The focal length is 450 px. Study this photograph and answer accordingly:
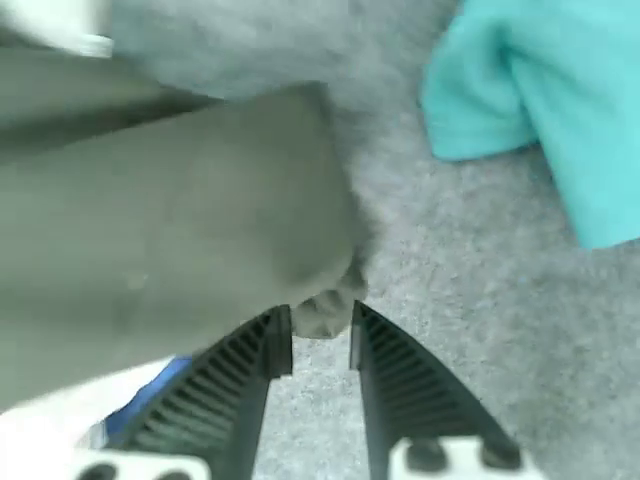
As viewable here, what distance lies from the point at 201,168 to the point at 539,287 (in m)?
0.165

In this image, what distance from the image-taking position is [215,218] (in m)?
0.145

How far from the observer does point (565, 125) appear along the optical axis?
0.528ft

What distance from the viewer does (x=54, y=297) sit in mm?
130

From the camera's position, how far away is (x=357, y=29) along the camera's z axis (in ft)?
0.579

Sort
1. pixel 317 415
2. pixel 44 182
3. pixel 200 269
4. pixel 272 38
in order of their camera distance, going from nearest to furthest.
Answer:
1. pixel 44 182
2. pixel 200 269
3. pixel 272 38
4. pixel 317 415

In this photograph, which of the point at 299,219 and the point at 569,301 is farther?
the point at 569,301

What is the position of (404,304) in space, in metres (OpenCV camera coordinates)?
(0.042, 0.031, 0.218)

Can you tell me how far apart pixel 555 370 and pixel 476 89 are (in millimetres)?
149

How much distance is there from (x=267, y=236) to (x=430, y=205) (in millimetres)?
85

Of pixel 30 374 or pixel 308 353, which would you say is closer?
pixel 30 374

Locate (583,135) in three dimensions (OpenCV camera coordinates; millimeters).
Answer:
(94, -37, 160)

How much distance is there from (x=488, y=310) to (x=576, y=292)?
0.136 feet

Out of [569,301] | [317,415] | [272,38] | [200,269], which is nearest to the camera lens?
[200,269]

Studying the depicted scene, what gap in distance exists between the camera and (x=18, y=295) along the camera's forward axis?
127 millimetres

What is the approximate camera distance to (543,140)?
0.168m

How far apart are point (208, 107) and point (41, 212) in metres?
0.059

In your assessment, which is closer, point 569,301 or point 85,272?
point 85,272

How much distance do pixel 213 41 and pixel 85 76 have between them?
5.7cm

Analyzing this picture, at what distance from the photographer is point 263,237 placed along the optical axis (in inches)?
5.92

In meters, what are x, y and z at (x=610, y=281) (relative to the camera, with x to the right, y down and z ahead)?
(0.138, 0.019, 0.213)

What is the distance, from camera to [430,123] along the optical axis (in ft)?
0.603

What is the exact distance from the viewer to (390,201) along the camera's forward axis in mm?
201
